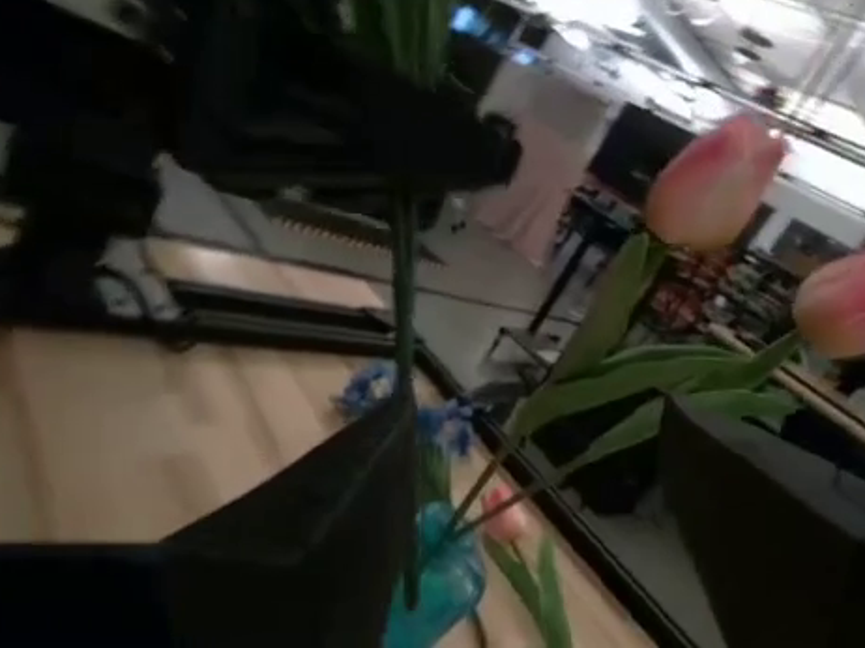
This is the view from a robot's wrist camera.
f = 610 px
<question>What offset, measured in the gripper's frame, separates the fingertips from the teal vase at [431, 592]?</question>
<answer>left 4.0 cm; down 19.0 cm; forward 14.8 cm</answer>
